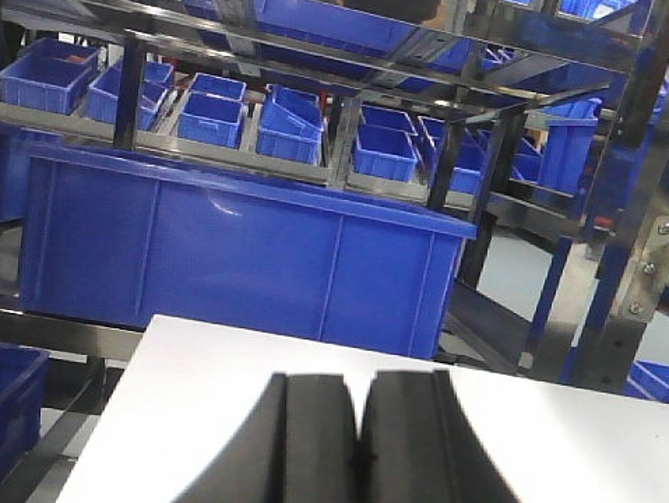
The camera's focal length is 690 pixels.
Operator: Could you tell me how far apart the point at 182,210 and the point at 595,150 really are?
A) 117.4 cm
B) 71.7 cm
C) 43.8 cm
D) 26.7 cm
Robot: C
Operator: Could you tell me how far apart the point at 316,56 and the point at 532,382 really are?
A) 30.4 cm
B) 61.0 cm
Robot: B
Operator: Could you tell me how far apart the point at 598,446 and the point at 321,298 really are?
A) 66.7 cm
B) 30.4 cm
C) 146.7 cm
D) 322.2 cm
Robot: B
